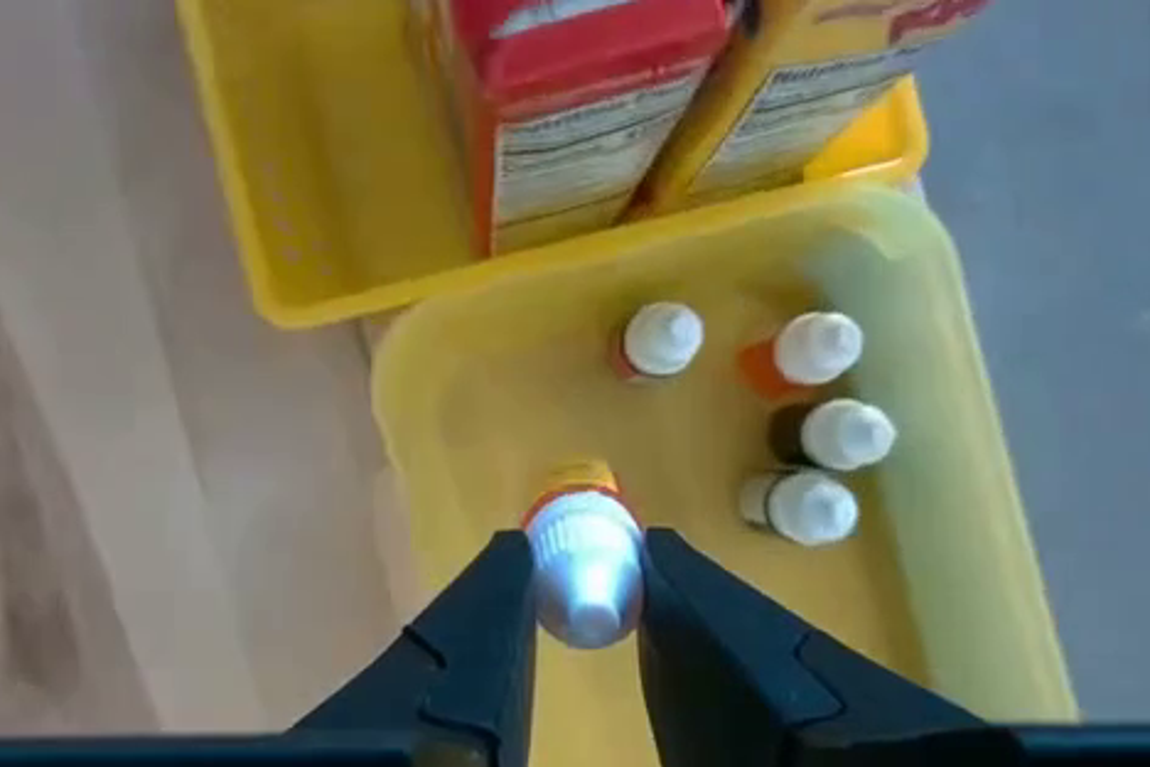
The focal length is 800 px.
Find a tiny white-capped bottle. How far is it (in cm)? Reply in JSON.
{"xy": [799, 502], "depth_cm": 19.7}
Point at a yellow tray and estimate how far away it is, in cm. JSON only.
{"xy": [340, 175], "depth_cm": 22.5}
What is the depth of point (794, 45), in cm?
12.0
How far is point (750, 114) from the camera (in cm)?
14.3
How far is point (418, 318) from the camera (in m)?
0.167
